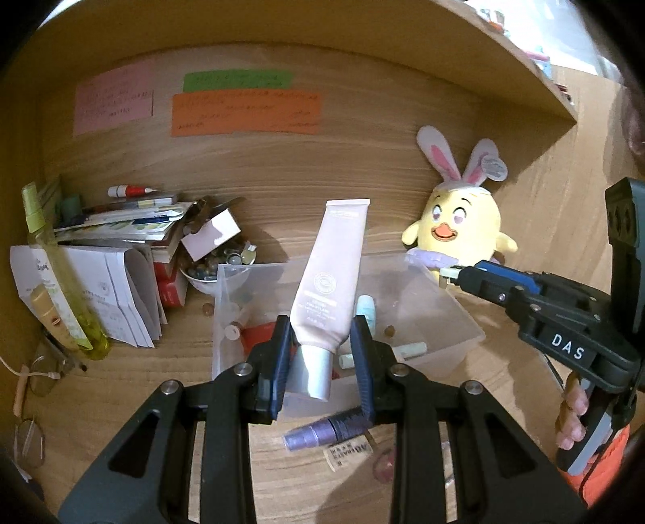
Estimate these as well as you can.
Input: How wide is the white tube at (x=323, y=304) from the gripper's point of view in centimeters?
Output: Around 3.0 centimeters, I'd say.
